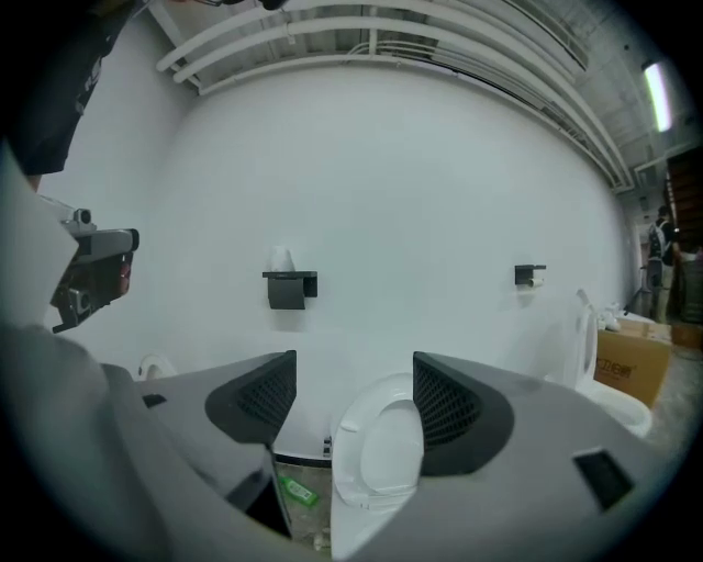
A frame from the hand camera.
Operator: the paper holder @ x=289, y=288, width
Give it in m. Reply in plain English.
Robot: The physical width of the paper holder @ x=289, y=288 comes out to 0.181 metres.
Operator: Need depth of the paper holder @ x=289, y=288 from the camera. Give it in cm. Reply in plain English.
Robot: The z-distance from the camera to the paper holder @ x=289, y=288 is 54.4 centimetres.
